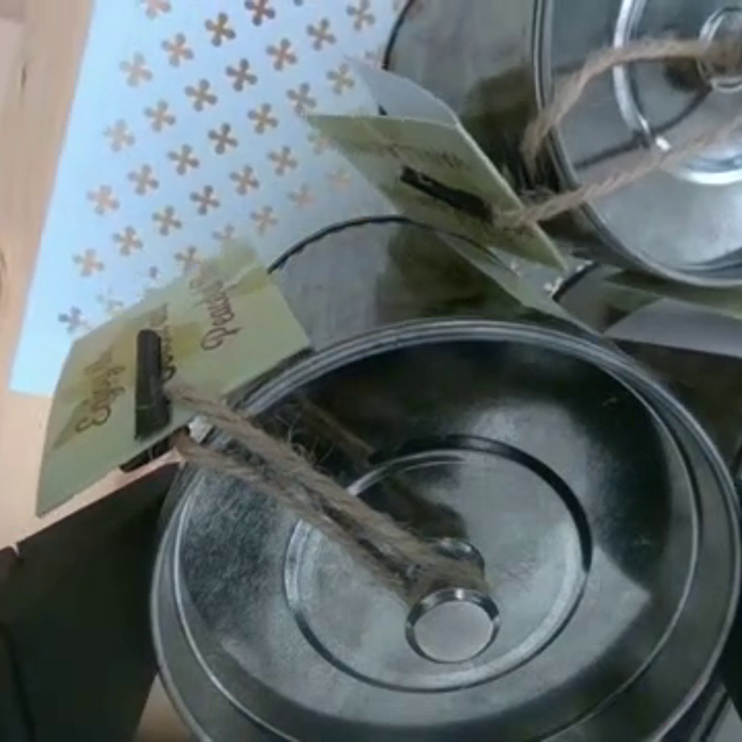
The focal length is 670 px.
Q: Where in the image can you see a lidded tin? It may not be in the frame, in which case answer "not visible".
A: column 433, row 557
